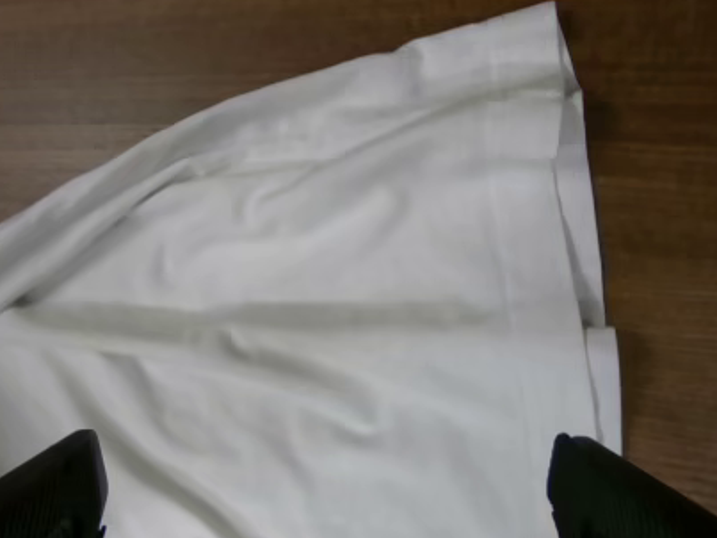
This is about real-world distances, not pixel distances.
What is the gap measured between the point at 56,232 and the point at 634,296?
0.866ft

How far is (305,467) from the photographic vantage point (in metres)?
0.246

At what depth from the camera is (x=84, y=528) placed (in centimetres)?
8.7

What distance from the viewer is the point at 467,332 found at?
23.0cm

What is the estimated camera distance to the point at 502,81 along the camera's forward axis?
0.228 metres

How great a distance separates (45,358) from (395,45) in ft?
0.738

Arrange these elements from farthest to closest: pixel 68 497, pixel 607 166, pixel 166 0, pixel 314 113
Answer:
pixel 166 0 → pixel 314 113 → pixel 607 166 → pixel 68 497

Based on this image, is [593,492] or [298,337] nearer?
[593,492]

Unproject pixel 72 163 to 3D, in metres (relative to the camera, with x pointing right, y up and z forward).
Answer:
(-0.144, 0.053, 0.282)

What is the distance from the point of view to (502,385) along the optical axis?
0.226 m

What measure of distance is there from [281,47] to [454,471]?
0.194 metres

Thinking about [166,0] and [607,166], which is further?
[166,0]

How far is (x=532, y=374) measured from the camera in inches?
8.80

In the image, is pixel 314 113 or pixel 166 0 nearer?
pixel 314 113

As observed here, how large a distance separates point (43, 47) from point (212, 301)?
0.165 metres

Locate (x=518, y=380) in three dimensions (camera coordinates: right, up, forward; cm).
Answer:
(6.1, -4.3, 22.5)

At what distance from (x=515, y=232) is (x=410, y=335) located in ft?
0.191

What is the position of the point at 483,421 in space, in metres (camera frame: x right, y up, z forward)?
(0.048, -0.059, 0.228)

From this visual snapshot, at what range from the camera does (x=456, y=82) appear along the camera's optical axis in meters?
0.233

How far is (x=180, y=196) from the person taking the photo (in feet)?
0.870

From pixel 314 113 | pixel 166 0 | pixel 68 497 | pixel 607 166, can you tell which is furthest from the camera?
pixel 166 0

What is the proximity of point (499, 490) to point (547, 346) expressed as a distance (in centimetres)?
5.9

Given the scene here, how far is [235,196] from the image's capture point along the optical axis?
0.258 metres
